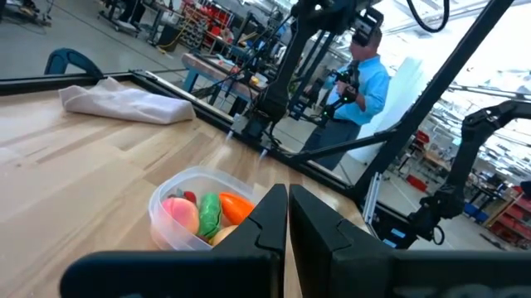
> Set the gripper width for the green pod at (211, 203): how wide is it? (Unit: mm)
The green pod at (211, 203): about 28 millimeters.
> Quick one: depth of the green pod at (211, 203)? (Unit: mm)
About 347 millimeters.
